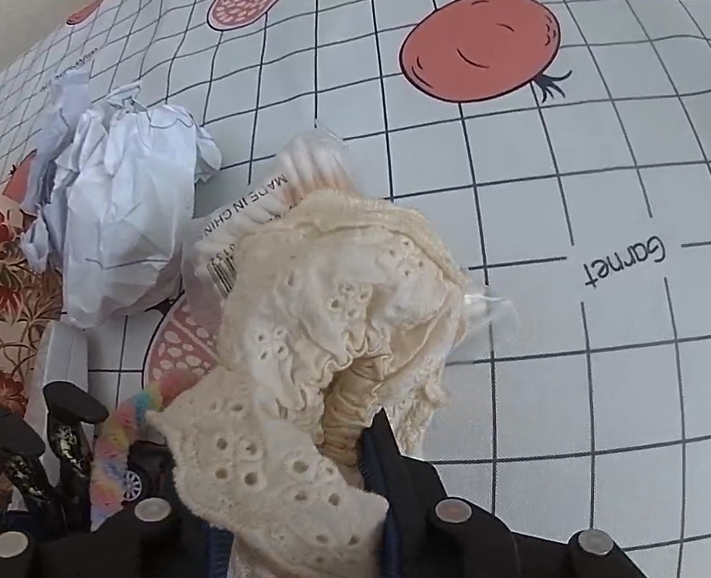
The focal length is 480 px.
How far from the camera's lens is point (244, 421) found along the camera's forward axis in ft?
0.26

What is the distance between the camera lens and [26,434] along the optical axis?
0.10 metres

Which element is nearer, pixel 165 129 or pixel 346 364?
pixel 346 364

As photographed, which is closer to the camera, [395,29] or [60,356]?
[60,356]

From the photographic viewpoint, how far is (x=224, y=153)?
198 mm

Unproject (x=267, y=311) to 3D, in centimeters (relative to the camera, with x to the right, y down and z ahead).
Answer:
(-1.6, 0.4, 8.5)

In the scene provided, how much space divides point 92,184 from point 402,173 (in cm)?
10.6

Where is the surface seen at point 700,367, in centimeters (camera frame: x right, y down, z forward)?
(10.3, 2.2, 11.4)

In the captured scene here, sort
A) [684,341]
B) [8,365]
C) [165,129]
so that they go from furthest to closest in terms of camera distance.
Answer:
[8,365] → [165,129] → [684,341]

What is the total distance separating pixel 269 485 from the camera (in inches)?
2.92

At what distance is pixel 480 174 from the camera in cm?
15.6

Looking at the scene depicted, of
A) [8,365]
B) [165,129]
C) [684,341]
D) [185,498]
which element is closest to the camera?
[185,498]

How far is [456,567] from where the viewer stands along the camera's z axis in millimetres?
67

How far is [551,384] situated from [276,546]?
0.09 m

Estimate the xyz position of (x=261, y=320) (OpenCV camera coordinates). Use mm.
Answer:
(-17, 6, 85)

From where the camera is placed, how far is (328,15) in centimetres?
20.7

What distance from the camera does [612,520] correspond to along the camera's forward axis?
10.9 centimetres

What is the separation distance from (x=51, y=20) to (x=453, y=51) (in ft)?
1.55

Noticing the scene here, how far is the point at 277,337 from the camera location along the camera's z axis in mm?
85

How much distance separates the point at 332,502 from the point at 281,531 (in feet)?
0.03

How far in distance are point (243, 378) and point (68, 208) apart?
0.341 ft

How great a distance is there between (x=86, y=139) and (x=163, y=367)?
0.09m

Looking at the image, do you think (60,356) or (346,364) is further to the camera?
(60,356)
